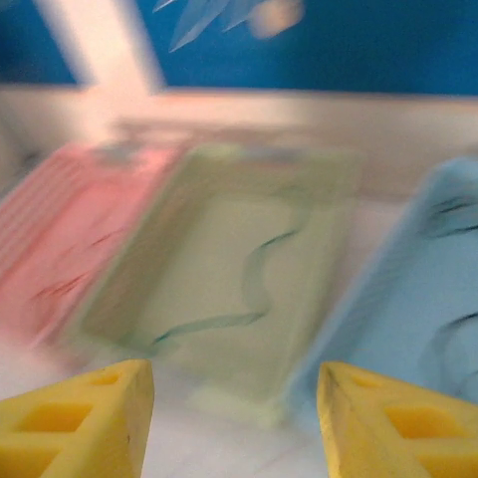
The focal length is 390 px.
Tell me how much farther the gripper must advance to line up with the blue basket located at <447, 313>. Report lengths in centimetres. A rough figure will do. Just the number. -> 23
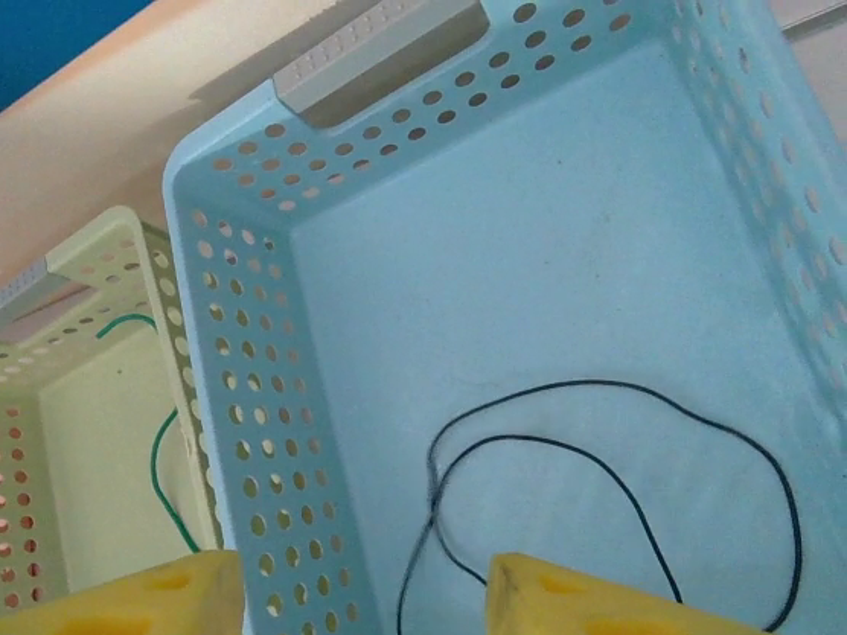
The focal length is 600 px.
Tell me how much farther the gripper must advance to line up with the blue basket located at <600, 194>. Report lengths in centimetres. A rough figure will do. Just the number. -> 18
